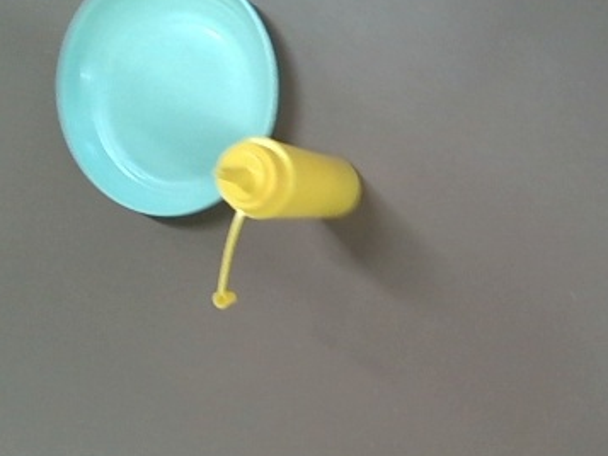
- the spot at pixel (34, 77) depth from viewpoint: 632 millimetres.
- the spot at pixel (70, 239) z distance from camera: 625 millimetres.
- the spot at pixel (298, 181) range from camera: 404 millimetres.
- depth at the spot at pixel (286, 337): 544 millimetres.
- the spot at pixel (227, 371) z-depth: 567 millimetres.
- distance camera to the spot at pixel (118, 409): 613 millimetres.
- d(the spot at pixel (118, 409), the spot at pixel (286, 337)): 186 millimetres.
